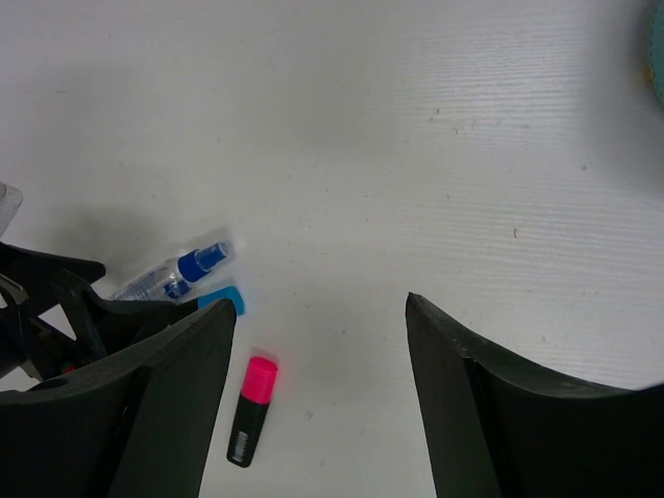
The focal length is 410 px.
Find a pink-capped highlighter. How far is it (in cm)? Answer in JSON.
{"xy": [256, 389], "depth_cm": 33.7}
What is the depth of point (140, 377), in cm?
7.9
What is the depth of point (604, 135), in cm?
25.7
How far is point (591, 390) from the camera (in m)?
0.062
